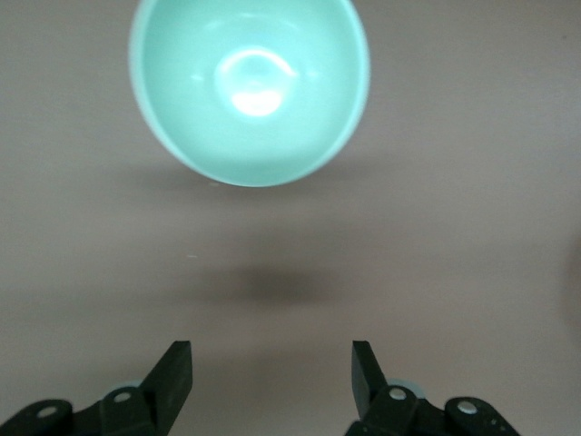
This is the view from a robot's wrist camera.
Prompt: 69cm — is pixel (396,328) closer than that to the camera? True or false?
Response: True.

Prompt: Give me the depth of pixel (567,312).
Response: 32.4cm.

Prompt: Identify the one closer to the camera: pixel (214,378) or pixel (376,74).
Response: Pixel (376,74).

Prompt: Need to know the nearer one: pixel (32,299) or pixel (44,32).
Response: Pixel (44,32).

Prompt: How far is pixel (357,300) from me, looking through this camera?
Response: 30.0cm.

